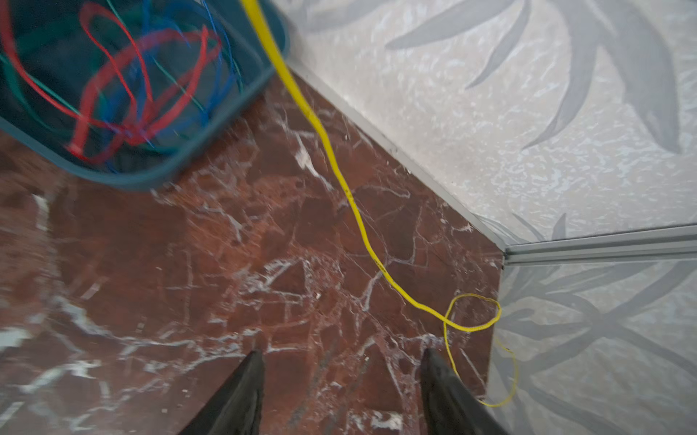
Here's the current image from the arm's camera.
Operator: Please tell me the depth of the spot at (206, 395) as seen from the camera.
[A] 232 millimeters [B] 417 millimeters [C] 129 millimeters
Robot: A
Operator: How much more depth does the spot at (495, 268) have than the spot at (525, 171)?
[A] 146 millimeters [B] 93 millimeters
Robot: B
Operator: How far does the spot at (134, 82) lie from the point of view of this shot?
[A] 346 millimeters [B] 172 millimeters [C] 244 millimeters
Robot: C
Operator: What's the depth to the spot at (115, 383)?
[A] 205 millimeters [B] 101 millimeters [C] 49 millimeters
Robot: A
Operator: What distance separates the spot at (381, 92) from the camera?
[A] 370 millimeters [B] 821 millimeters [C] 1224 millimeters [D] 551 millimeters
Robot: A
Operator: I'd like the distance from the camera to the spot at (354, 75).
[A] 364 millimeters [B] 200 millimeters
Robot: A
